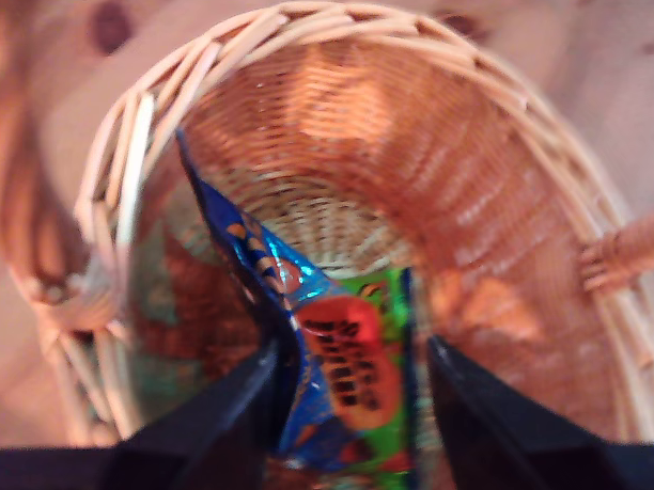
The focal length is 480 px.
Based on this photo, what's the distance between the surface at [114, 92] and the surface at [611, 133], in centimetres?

32.1 centimetres

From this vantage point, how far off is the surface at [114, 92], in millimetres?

288 millimetres

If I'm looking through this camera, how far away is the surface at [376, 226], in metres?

0.257 metres

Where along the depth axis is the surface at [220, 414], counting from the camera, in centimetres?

9.1 centimetres

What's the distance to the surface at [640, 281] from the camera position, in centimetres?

15.9 centimetres

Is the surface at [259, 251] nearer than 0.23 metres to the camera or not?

yep

